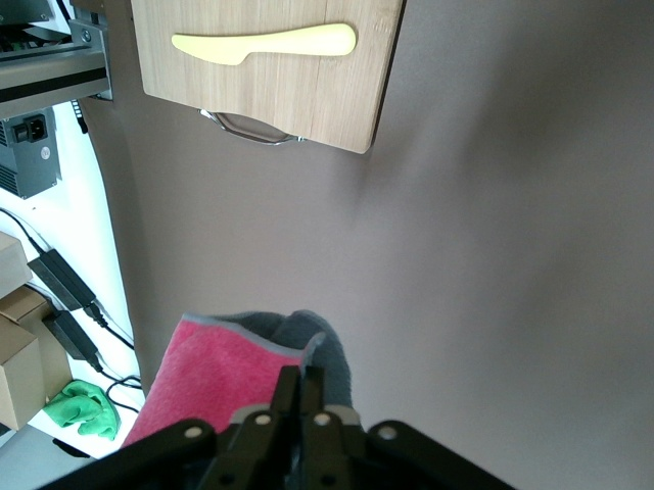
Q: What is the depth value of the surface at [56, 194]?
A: Around 561 mm.
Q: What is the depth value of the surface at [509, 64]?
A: Around 292 mm.
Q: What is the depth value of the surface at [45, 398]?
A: Around 891 mm.
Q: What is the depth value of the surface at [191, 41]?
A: Around 349 mm.
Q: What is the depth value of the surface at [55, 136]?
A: Around 503 mm.
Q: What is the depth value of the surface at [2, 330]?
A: Around 728 mm.
